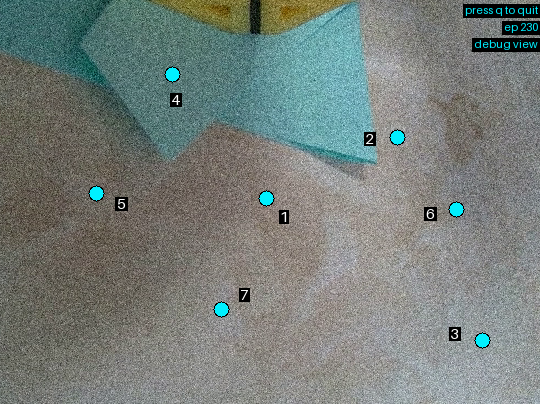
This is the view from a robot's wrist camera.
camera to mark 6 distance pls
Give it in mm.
~147 millimeters
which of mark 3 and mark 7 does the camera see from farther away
mark 3
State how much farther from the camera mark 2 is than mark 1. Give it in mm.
~42 millimeters
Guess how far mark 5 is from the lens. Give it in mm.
~62 millimeters
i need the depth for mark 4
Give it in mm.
~75 millimeters
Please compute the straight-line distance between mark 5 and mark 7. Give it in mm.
~29 millimeters
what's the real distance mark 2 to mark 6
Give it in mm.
~38 millimeters
